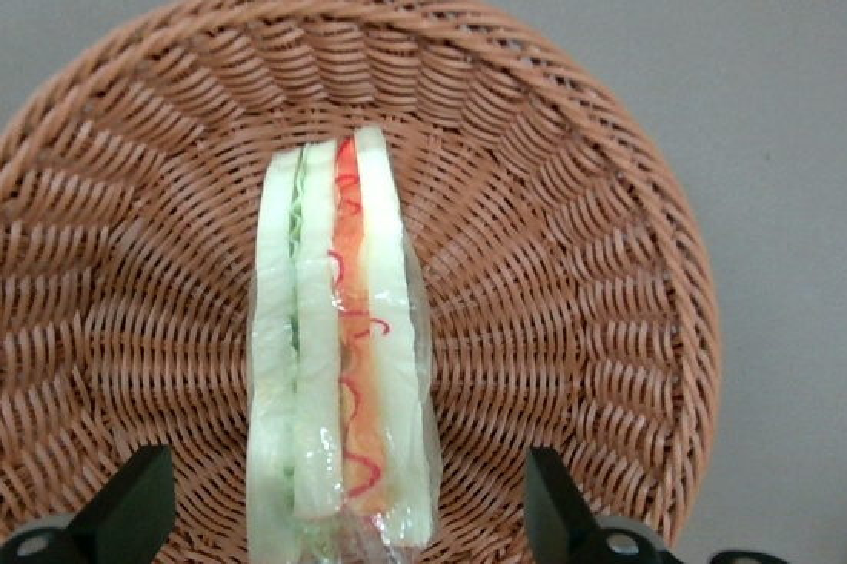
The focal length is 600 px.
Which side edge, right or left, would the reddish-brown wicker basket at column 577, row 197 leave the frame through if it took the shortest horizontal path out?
right
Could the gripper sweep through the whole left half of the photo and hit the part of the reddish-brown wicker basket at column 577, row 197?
no
